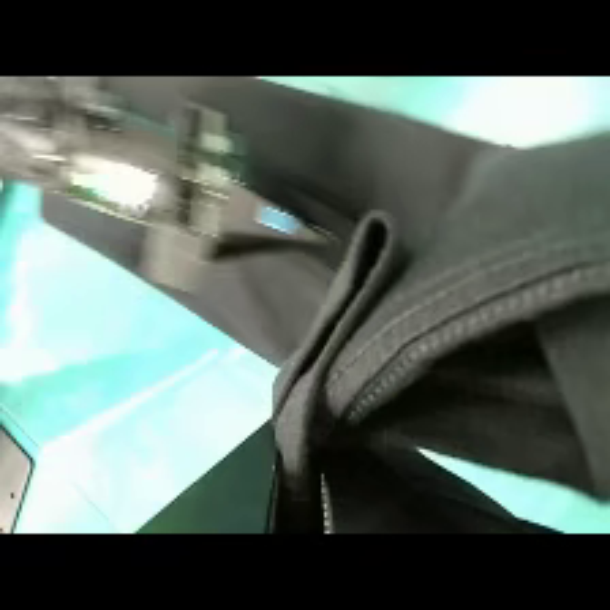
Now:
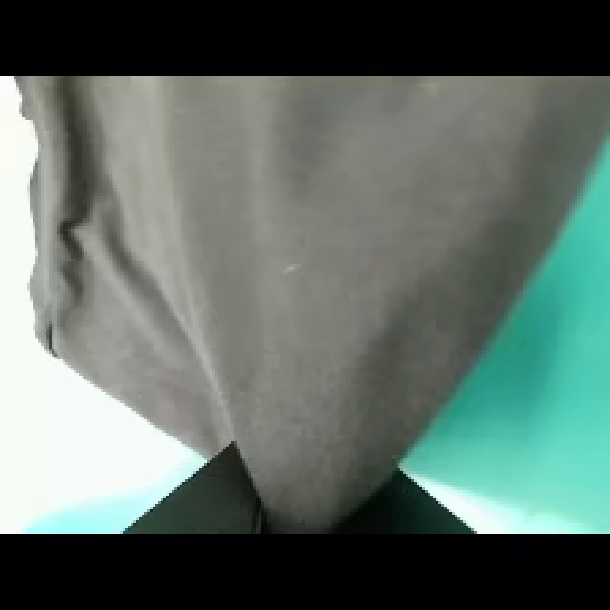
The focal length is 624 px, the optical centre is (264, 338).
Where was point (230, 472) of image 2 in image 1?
on the gripper
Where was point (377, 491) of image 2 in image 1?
on the gripper
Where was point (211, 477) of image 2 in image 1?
on the gripper
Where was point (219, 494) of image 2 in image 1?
on the gripper
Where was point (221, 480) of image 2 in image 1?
on the gripper
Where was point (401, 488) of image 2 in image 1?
on the gripper
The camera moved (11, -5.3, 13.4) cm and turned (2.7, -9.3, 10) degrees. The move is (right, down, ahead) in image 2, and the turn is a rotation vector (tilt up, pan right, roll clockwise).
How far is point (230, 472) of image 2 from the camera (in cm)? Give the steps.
Match in image 1: it moves with the camera, so can't triangulate
Depth by eye ~ 12.7 cm
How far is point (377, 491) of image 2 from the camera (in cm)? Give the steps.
Match in image 1: it moves with the camera, so can't triangulate
Depth by eye ~ 11.7 cm
